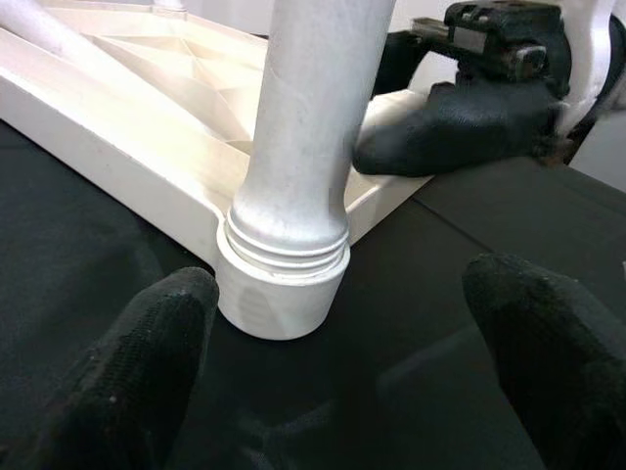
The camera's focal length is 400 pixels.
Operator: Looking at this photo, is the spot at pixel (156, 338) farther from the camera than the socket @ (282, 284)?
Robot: No
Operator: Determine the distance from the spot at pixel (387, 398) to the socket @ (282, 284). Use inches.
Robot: ~2.6 inches
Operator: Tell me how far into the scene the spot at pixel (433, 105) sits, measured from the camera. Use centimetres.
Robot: ~12.3 centimetres
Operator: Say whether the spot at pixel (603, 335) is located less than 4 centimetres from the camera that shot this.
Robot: No
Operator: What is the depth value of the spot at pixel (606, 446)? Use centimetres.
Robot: ~5.8 centimetres
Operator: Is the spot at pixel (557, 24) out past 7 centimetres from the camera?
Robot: Yes
